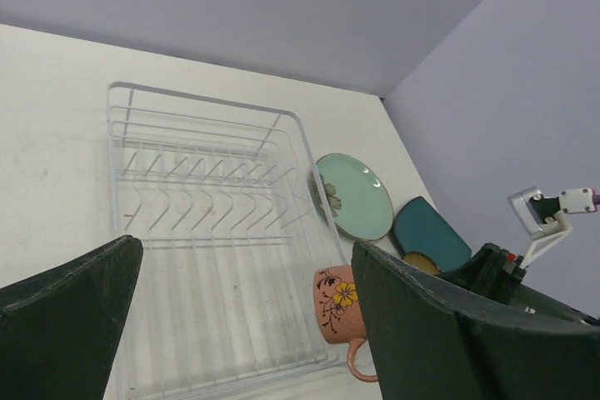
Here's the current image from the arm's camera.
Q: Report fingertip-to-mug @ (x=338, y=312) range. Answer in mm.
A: ~239 mm
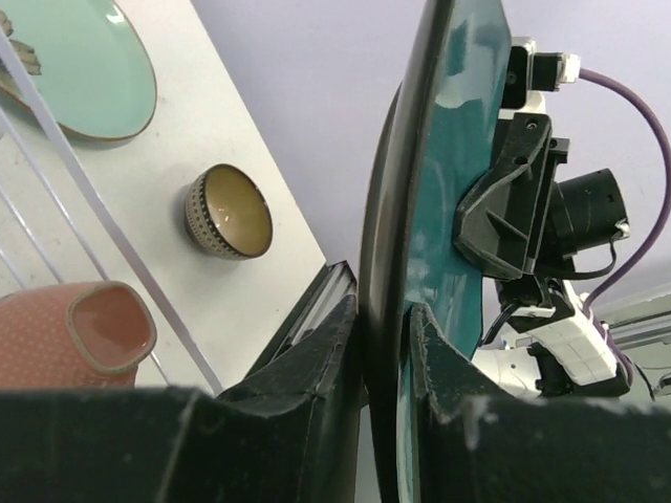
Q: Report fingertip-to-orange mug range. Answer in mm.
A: ~186 mm
